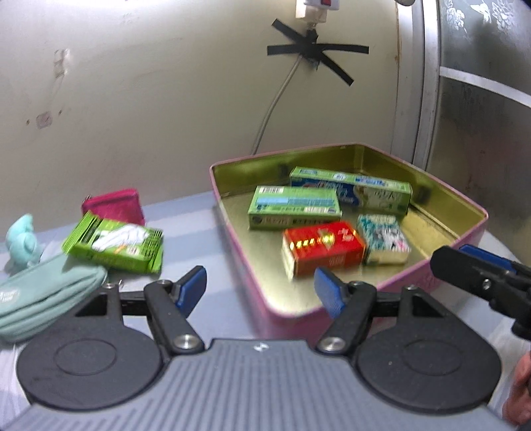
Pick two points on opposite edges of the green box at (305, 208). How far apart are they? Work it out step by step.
Real size: about 12.7 cm
Edges: (249, 207), (341, 209)
Size in the image = sqrt((341 - 249)^2 + (209 - 207)^2) = 92 px
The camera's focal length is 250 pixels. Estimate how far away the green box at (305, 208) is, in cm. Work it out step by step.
Distance = focal length * real size / size in the image = 250 * 12.7 / 92 = 34.5 cm
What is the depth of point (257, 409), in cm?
3.6
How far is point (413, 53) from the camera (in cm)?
39.9
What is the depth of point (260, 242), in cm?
32.6
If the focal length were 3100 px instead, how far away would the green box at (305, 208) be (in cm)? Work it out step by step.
Distance = focal length * real size / size in the image = 3100 * 12.7 / 92 = 427.9 cm
